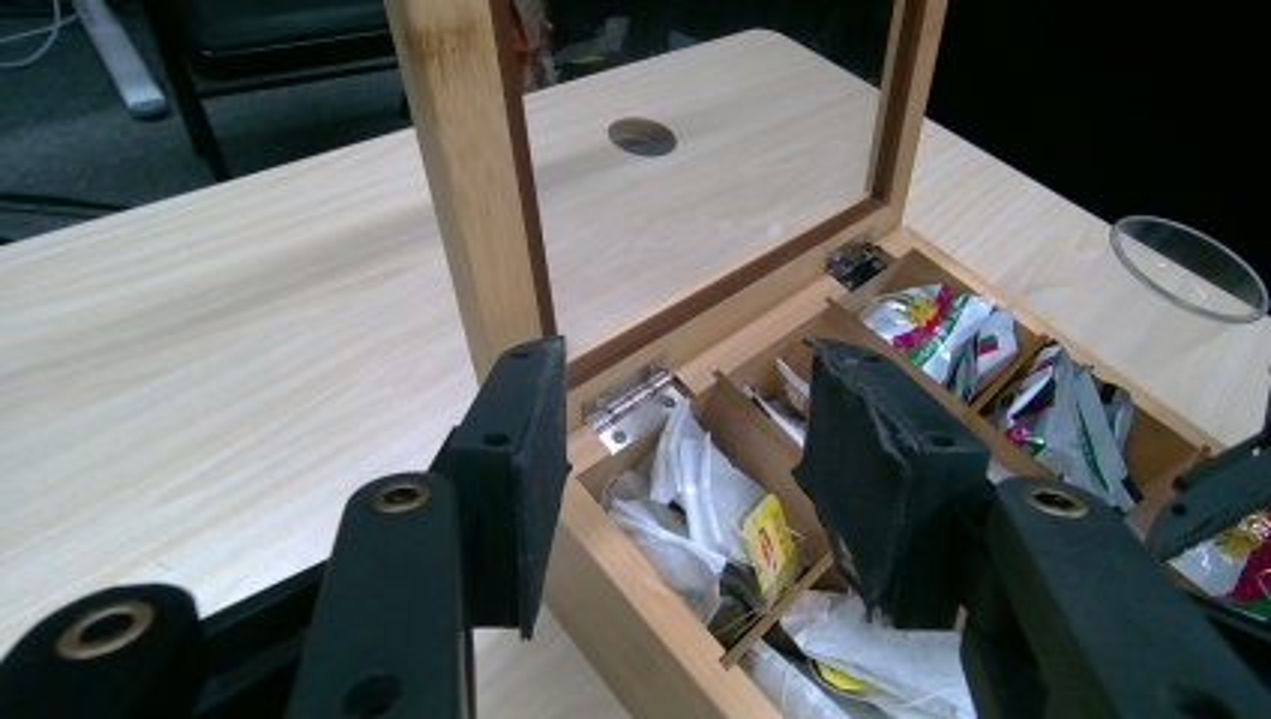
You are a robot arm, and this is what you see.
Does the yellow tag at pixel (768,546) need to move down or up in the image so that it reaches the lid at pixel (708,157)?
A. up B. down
A
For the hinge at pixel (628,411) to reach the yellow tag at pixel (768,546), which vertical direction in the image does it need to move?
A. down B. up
A
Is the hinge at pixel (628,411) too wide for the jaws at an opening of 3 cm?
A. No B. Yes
A
